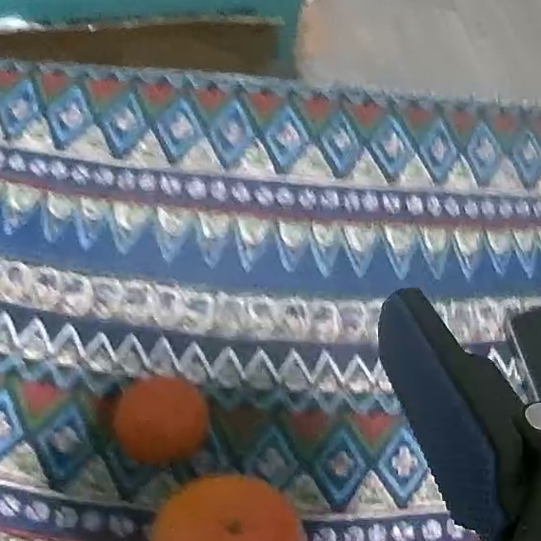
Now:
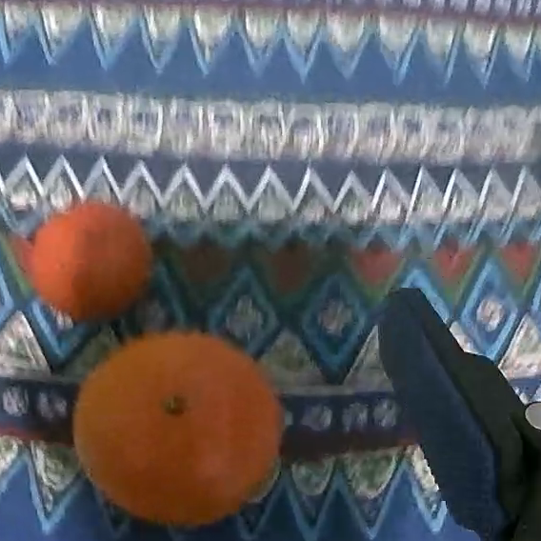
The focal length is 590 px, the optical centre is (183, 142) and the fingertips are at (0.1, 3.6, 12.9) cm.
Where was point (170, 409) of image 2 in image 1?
[229, 529]
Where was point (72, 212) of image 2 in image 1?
[140, 378]
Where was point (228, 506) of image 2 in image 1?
out of view
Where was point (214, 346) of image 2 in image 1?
[250, 483]
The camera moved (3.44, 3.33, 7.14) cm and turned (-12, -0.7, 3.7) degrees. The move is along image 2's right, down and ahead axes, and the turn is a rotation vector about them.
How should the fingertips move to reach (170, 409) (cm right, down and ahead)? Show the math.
Match in image 1: (229, 529)
Lens distortion: too large to triangulate
Estimated depth: about 15.7 cm
Right of the camera: about -0.4 cm
Down from the camera: about 7.7 cm
From the fingertips = (right, down, depth) - fingertips = (-0.4, 7.7, 15.7) - (0.1, 3.6, 12.9) = (-0.5, 4.1, 2.8) cm
Between the fingers? no
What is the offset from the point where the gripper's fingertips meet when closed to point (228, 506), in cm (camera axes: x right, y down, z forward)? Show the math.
Match in image 1: out of view, so can't triangulate
Estimated depth: about 15.4 cm
Right of the camera: about 1.4 cm
Down from the camera: about 11.1 cm
From the fingertips = (right, down, depth) - fingertips = (1.4, 11.1, 15.4) - (0.1, 3.6, 12.9) = (1.3, 7.5, 2.5) cm
Between the fingers? no
